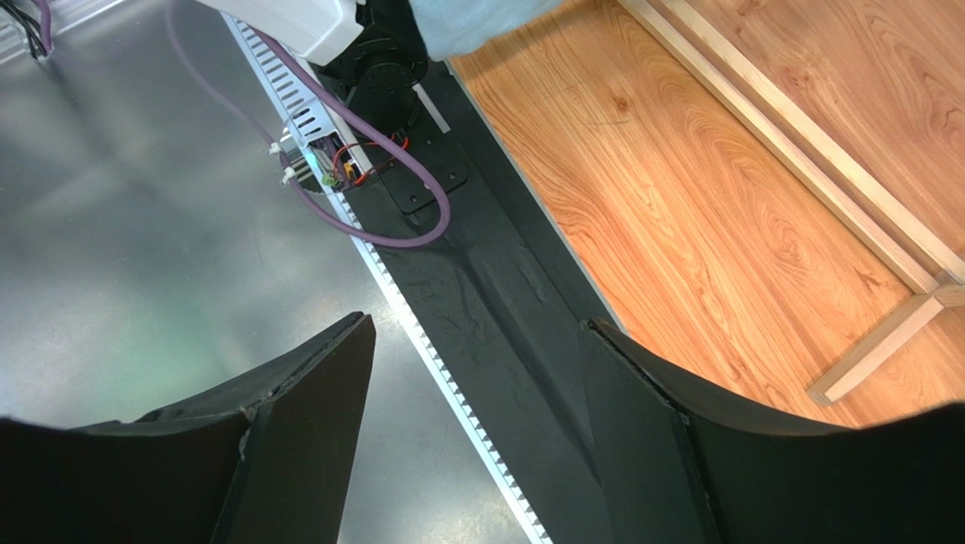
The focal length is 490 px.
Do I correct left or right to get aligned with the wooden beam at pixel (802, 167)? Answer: Right.
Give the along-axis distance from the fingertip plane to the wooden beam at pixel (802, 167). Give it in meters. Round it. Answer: 0.26 meters.
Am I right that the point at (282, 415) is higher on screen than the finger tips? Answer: No.
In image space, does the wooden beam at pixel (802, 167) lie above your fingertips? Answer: Yes.
